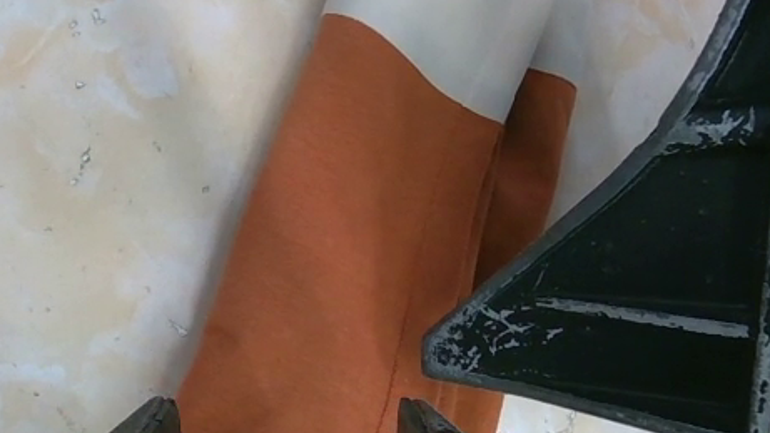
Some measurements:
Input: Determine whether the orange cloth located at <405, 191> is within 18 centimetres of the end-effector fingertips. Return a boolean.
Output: true
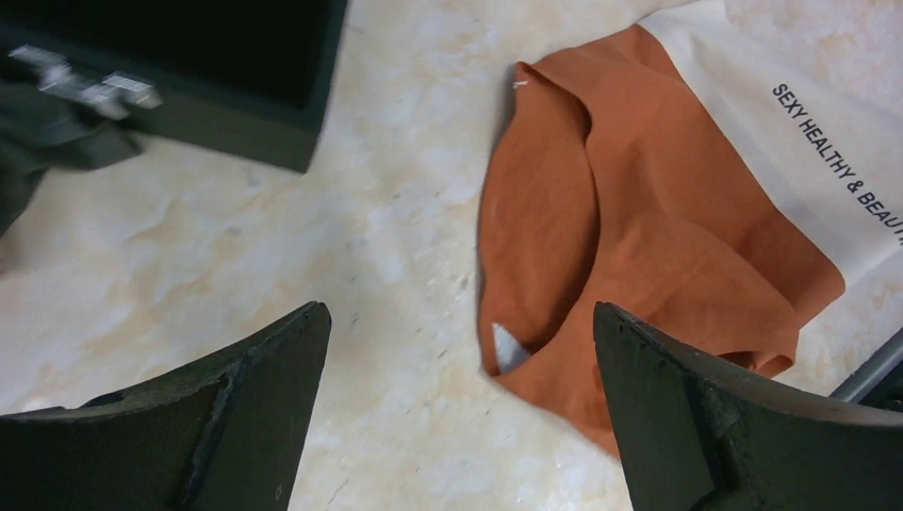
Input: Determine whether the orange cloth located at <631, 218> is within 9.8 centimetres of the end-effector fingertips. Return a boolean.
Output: false
